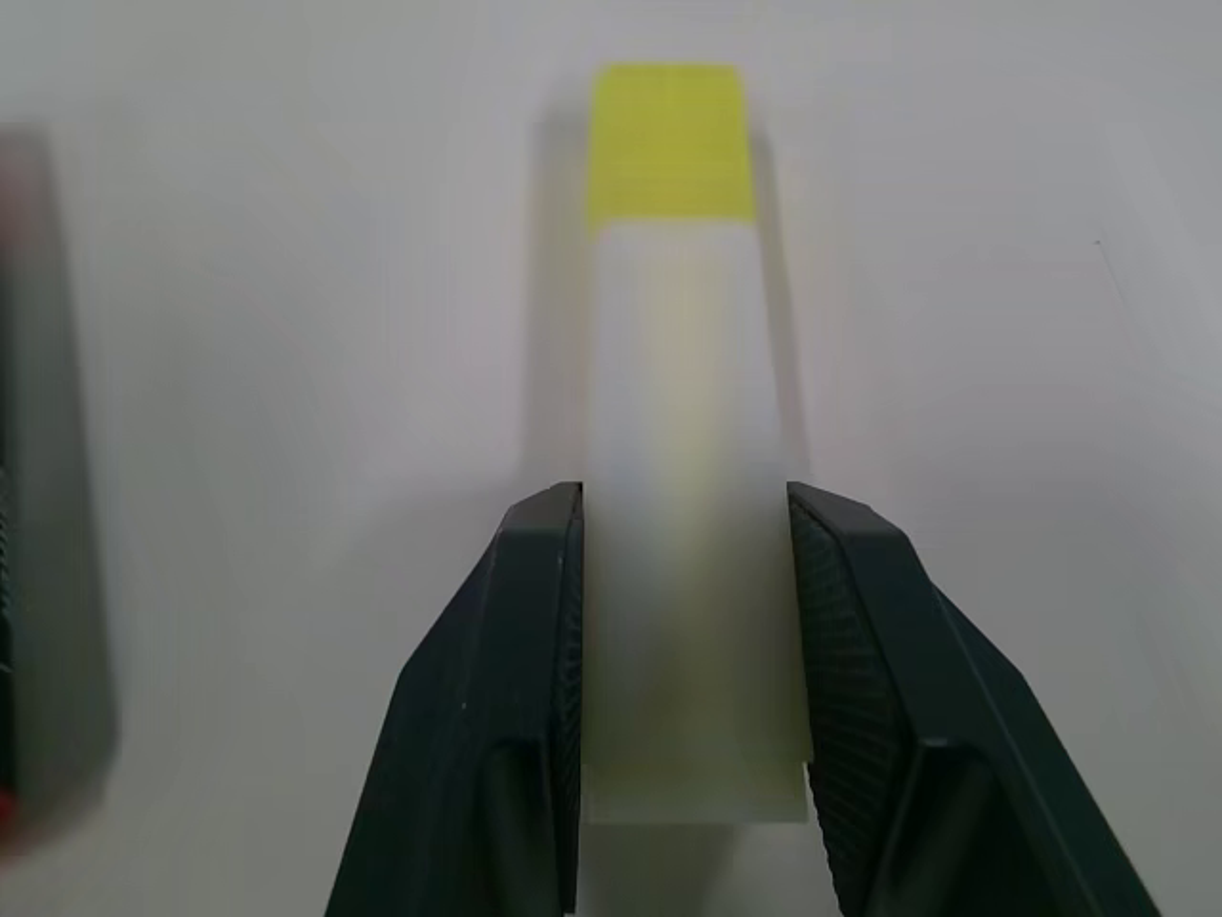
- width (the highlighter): 0.9 in
